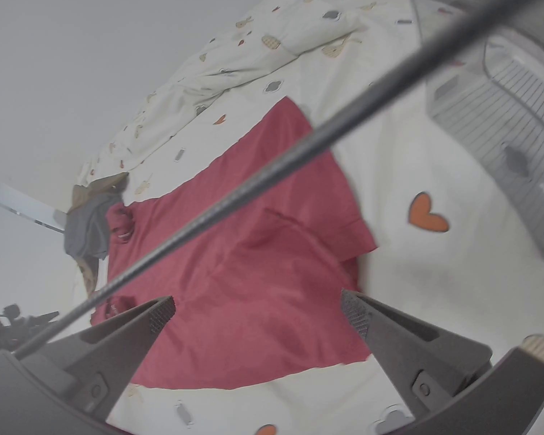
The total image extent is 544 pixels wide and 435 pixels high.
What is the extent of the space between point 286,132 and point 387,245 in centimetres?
17.8

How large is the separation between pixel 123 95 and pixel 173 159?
0.80 m

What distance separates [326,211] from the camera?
176 millimetres

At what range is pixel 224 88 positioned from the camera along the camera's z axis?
16.15 inches

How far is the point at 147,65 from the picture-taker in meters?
0.64

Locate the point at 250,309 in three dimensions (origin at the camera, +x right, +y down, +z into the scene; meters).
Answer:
(-0.022, 0.101, 0.193)

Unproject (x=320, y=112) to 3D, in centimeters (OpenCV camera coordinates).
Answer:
(7.1, -15.0, 24.4)

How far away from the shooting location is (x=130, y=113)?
0.82 m

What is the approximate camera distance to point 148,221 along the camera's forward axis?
1.113 feet

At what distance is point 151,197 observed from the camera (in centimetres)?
43.1

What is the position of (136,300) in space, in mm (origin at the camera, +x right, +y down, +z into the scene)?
(-269, 171, 307)

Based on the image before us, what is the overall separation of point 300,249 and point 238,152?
0.634 feet

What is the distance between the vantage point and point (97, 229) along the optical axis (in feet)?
1.52

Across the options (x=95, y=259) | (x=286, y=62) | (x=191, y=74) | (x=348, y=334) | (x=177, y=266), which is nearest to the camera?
(x=348, y=334)

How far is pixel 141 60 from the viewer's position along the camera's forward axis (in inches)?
23.88

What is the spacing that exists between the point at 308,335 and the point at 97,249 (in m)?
0.70

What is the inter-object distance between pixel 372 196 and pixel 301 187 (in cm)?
7.3

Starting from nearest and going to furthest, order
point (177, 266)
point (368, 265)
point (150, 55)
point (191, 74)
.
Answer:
point (368, 265) < point (177, 266) < point (191, 74) < point (150, 55)

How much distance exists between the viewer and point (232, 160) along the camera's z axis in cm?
29.3

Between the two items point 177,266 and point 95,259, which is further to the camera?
point 95,259

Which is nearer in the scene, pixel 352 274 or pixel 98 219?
pixel 352 274

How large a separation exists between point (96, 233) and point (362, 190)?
2.383 ft

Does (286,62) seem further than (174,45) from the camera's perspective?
No
